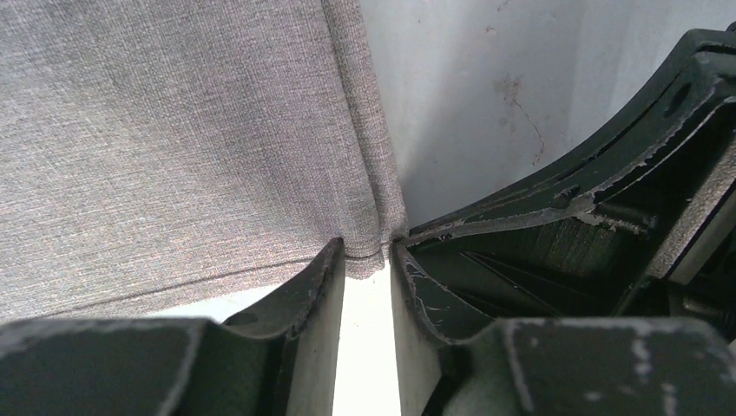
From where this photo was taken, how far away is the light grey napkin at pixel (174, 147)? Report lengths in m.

Its depth is about 0.133 meters.

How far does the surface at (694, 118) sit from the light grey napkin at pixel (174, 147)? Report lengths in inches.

I get 5.8 inches.

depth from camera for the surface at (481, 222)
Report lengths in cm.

I'd estimate 12.5 centimeters.

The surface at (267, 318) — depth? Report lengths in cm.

It's about 7.6 centimeters away.

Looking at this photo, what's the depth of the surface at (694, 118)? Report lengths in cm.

Close to 7.3 centimeters.

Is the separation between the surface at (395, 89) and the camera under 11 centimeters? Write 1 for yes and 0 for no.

0

